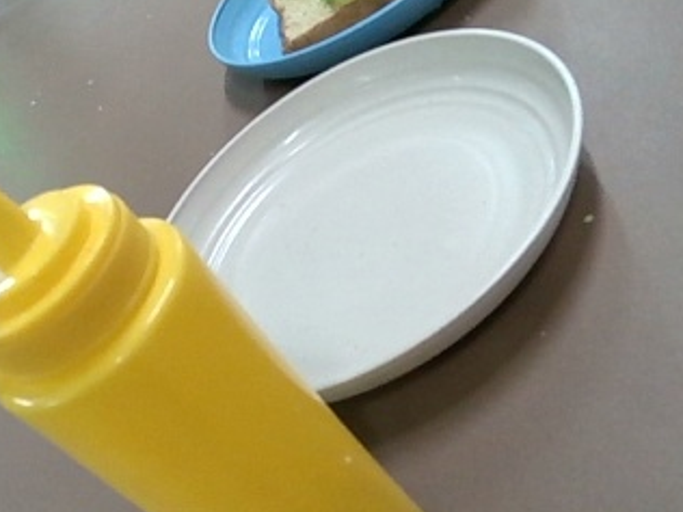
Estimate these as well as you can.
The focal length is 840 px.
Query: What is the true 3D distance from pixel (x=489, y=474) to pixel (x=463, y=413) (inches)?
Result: 1.0
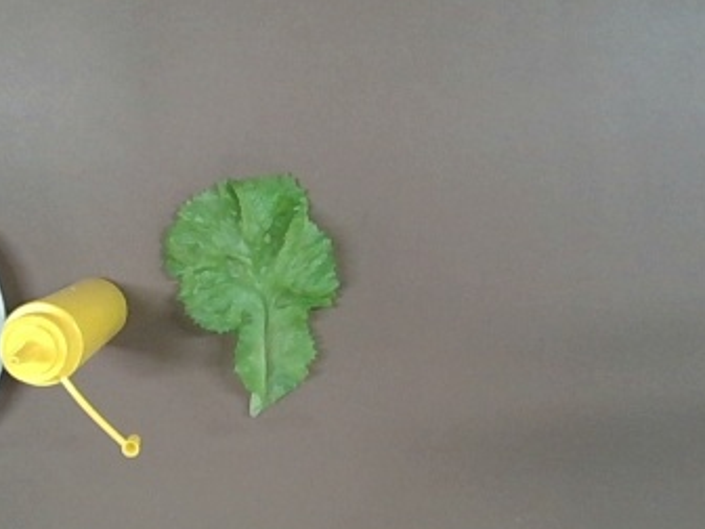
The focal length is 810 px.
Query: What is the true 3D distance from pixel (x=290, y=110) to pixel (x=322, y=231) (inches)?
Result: 3.5
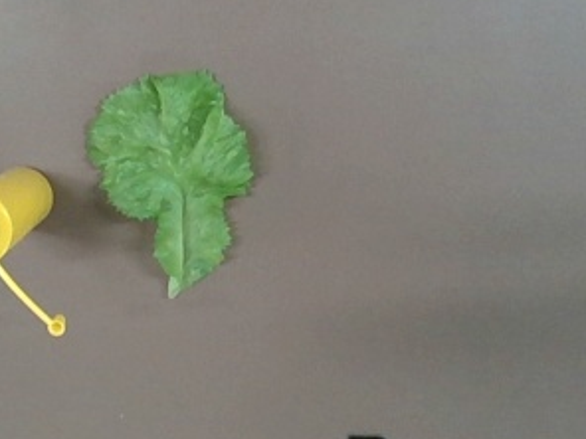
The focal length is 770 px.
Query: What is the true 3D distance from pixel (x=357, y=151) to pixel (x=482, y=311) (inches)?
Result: 6.3
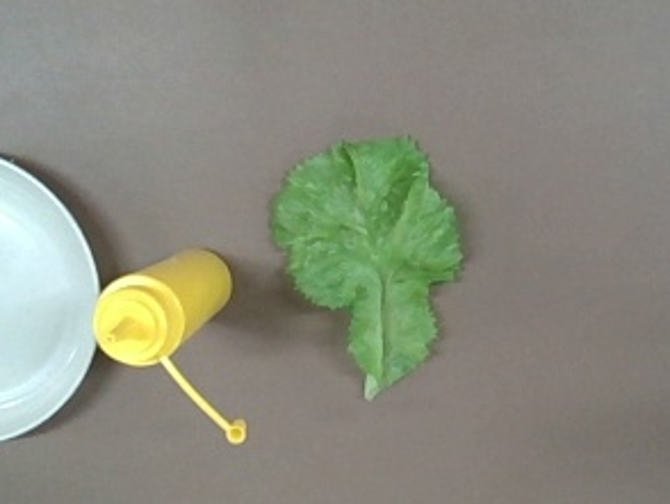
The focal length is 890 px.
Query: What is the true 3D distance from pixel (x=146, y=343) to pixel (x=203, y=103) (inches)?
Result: 7.7
